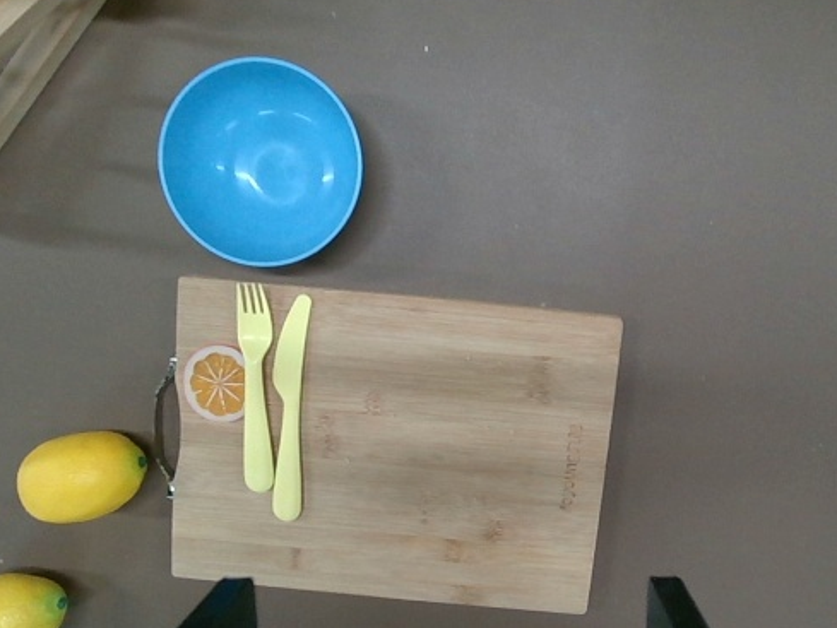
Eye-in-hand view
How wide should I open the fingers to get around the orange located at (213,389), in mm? Roughly 45 mm
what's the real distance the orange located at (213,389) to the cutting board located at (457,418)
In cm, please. Roughly 18.2 cm
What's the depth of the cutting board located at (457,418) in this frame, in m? Roughly 0.498 m
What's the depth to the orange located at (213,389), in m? Roughly 0.489 m
